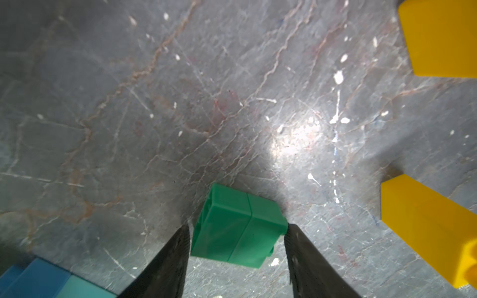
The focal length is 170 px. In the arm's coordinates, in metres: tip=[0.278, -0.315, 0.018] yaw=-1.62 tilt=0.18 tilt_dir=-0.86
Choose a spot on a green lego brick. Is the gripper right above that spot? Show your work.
Green lego brick: at (237, 226)
Spot straight below the gripper: (238, 236)
Offset right in the picture ≈ -0.002 m
Offset up in the picture ≈ 0.020 m
Picture right, in the arm's axes = (cos(yaw), sin(yaw)) = (cos(-1.62), sin(-1.62)) = (-0.049, -0.999)
Picture up, in the arm's axes = (-sin(yaw), cos(yaw)) = (0.999, -0.049)
Move = offset right × picture right + offset up × picture up = -0.002 × (-0.049, -0.999) + 0.020 × (0.999, -0.049) = (0.020, 0.001) m
New position = tip + move = (0.278, -0.315) + (0.020, 0.001) = (0.298, -0.314) m
Length of the move = √(0.020² + 0.001²) = 0.02002 m
Lined up (within 0.02 m)? 0.02002 ≥ 0.02, so no
